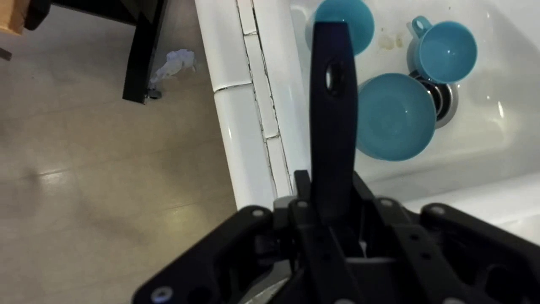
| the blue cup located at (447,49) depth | 20.9 in. |
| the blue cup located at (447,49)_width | 4.1 in. |
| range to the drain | 21.5 in. |
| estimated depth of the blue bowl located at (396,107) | 21.0 in. |
